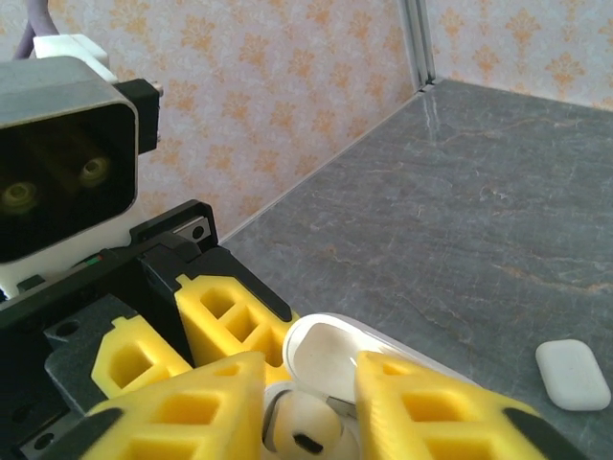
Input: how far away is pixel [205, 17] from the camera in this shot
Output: 0.565 meters
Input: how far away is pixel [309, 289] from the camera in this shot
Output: 0.514 meters
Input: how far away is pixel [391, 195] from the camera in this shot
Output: 0.582 meters
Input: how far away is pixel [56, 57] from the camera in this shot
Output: 0.095 meters
